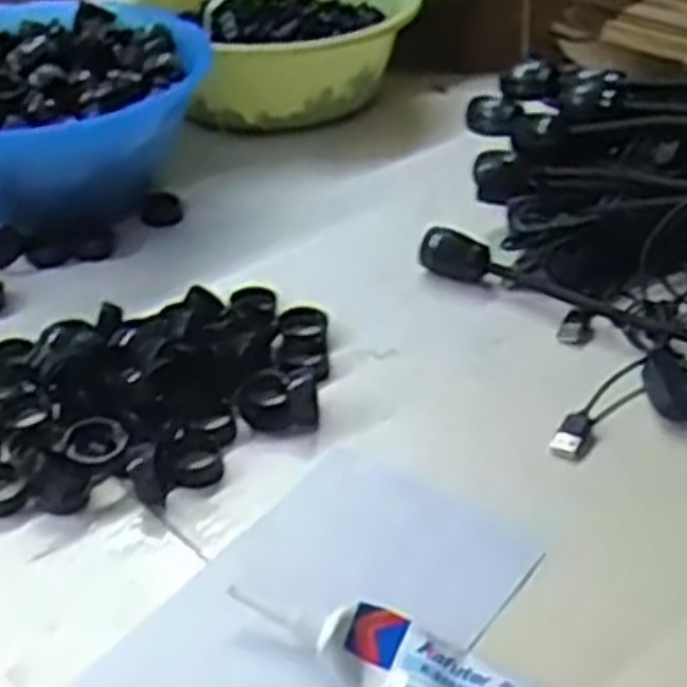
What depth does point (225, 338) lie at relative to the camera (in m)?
0.553

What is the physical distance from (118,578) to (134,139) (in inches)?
12.98

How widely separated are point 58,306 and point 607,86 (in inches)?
15.16

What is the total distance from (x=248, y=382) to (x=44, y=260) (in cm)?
20.8

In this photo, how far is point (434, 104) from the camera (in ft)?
2.859

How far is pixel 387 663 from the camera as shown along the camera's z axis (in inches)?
15.51

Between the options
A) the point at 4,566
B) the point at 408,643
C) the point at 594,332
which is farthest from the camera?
the point at 594,332

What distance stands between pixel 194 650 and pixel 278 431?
0.145 metres

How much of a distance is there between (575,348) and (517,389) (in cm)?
4.3

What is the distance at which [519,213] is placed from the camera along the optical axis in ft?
2.061

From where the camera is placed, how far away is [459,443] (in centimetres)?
52.7

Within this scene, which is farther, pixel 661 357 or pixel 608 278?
pixel 608 278

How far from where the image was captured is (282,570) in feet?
1.383

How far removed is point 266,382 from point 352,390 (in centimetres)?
4.8

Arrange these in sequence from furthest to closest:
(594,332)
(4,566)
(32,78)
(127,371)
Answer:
(32,78) > (594,332) > (127,371) > (4,566)

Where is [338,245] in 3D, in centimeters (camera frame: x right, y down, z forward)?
(-0.3, -6.0, 63.3)

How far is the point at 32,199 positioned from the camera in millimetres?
631

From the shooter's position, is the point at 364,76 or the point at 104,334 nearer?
the point at 104,334

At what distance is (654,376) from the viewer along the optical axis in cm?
54.2

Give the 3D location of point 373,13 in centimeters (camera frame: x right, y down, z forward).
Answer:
(2.4, -27.5, 87.7)

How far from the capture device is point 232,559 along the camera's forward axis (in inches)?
16.57

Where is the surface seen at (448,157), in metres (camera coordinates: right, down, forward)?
(0.073, -0.128, 0.722)
